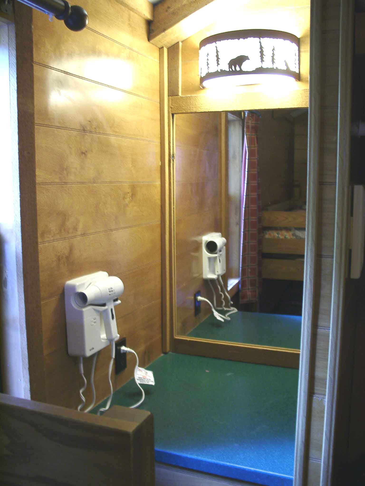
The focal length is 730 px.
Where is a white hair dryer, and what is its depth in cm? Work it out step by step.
Location: (92, 312)
Edge pixels: (84, 356), (98, 271)
Apparent size = √((98 − 84)² + (356 − 271)²) = 86 px
Actual size ≈ 22.3 cm
Depth = focal length × actual size ÷ apparent size = 730 × 22.3 ÷ 86 = 189.3 cm
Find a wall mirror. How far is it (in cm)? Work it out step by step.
Location: (222, 207)
Edge pixels: (239, 112), (243, 345)
Apparent size = √((243 − 239)² + (345 − 112)²) = 233 px
Actual size ≈ 74.4 cm
Depth = focal length × actual size ÷ apparent size = 730 × 74.4 ÷ 233 = 233.1 cm
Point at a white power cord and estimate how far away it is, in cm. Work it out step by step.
Location: (136, 369)
Edge pixels: (128, 347), (140, 404)
Apparent size = √((140 − 128)² + (404 − 347)²) = 58 px
Actual size ≈ 16.7 cm
Depth = focal length × actual size ÷ apparent size = 730 × 16.7 ÷ 58 = 210.2 cm
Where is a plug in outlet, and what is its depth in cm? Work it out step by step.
Location: (120, 356)
Edge pixels: (119, 372), (122, 337)
Apparent size = √((122 − 119)² + (372 − 337)²) = 35 px
Actual size ≈ 10.2 cm
Depth = focal length × actual size ÷ apparent size = 730 × 10.2 ÷ 35 = 212.7 cm
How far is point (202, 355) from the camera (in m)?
2.380
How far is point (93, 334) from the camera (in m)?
1.915
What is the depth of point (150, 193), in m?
2.258
